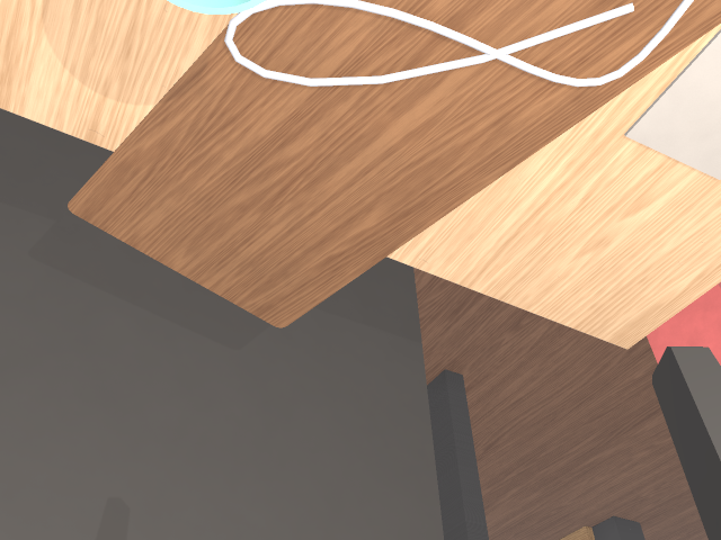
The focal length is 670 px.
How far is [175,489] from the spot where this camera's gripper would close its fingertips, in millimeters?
626

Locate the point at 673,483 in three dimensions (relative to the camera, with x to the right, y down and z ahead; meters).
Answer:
(1.171, 0.799, 2.510)

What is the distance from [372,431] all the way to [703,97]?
0.556m

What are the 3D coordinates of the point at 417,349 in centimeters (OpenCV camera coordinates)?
(8.3, 11.6, 97.7)

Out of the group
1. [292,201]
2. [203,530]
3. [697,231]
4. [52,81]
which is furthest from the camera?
[203,530]

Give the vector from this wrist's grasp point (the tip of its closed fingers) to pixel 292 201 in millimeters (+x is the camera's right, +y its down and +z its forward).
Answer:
(-39, -63, 381)

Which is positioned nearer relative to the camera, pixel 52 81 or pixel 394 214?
pixel 52 81

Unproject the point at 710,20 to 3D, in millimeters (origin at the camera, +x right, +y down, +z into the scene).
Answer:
(203, -145, 389)

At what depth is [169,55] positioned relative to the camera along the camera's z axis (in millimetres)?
397

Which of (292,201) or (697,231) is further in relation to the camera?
(697,231)

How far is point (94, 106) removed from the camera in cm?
42.0

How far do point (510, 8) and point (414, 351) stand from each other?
25.47 inches

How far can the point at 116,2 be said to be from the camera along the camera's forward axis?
373 millimetres

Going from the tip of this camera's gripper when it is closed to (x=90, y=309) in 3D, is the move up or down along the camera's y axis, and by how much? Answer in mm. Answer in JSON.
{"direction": "down", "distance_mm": 31}

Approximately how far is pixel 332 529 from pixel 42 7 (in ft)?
1.880

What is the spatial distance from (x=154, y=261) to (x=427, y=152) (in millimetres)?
491

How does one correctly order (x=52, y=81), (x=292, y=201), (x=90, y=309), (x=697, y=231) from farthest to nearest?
(x=90, y=309)
(x=697, y=231)
(x=292, y=201)
(x=52, y=81)

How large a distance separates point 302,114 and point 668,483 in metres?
2.561

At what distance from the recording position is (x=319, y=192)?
1.559 feet

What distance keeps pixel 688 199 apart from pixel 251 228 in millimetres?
321

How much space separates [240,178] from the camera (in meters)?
0.464

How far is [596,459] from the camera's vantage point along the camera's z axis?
7.743 feet

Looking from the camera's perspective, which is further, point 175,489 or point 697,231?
point 175,489

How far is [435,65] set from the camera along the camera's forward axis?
40.2cm

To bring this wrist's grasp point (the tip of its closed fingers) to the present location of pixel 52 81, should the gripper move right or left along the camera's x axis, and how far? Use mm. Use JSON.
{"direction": "left", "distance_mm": 177}

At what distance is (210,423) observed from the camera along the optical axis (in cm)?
73.1

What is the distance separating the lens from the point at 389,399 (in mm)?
886
